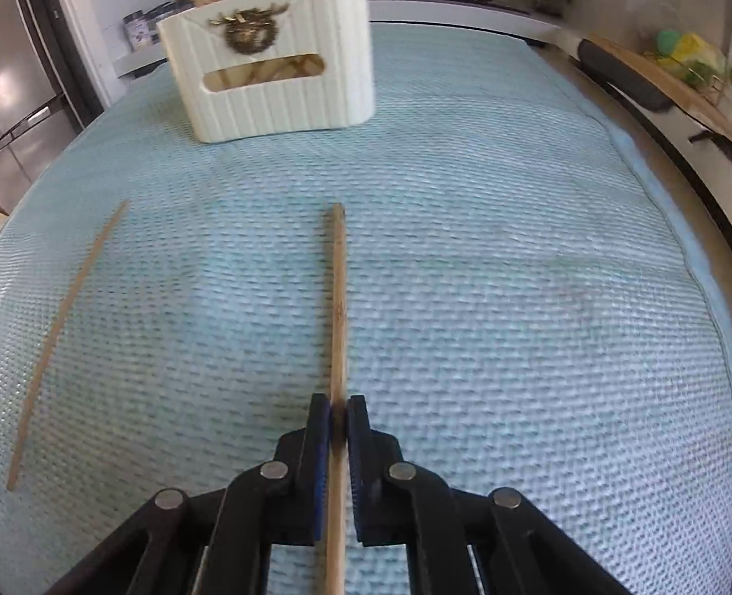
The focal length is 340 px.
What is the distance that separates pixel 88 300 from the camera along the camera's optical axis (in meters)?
0.15

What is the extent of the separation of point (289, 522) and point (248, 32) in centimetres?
27.4

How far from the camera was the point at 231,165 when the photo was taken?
215mm

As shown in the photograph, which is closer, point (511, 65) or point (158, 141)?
point (158, 141)

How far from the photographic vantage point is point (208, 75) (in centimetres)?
21.1

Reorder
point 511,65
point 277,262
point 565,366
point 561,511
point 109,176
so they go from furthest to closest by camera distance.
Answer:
1. point 511,65
2. point 109,176
3. point 277,262
4. point 565,366
5. point 561,511

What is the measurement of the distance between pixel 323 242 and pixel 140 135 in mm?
293

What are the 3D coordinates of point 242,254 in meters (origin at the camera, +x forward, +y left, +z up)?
(0.163, 0.062, 0.022)

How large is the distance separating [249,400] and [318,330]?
4.0 centimetres

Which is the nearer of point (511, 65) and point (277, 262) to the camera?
point (277, 262)

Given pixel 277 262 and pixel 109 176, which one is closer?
pixel 277 262

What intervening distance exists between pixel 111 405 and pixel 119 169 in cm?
24.1

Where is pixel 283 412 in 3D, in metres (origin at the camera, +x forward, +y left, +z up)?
(0.118, 0.030, -0.043)

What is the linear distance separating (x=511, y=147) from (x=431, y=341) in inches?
6.84

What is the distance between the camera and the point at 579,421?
0.11 meters

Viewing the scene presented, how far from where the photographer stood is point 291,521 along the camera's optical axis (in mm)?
62

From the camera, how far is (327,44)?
193 mm

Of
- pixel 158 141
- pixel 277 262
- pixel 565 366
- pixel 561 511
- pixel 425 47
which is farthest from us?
pixel 425 47

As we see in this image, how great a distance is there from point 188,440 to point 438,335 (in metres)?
0.11

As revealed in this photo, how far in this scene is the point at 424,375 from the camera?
12.5 cm

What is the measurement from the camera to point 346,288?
14.9 cm

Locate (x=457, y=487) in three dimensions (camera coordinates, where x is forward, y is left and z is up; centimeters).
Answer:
(10.1, -3.3, -6.4)

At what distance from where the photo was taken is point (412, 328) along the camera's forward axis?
137 millimetres
